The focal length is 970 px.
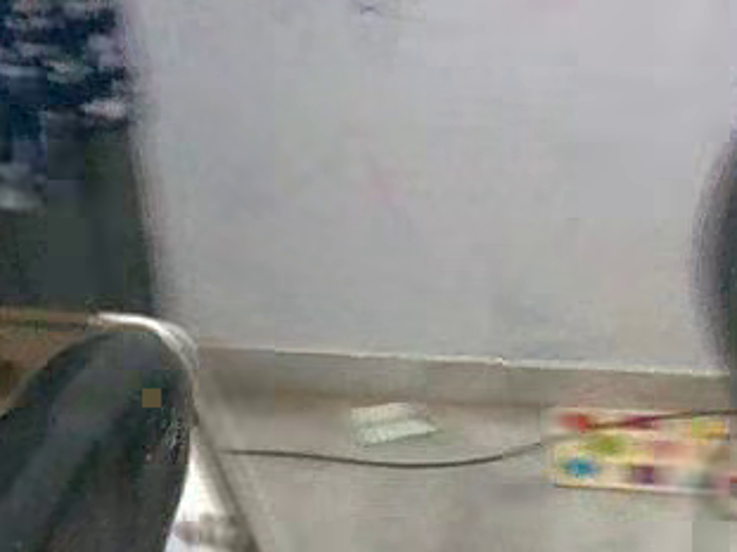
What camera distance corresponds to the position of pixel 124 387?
3.40 inches

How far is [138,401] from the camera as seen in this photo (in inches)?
3.41

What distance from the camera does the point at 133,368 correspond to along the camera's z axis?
0.300 feet

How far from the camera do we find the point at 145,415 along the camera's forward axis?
0.09m

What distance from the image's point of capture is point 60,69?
1082 millimetres

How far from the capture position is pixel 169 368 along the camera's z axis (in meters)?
0.10
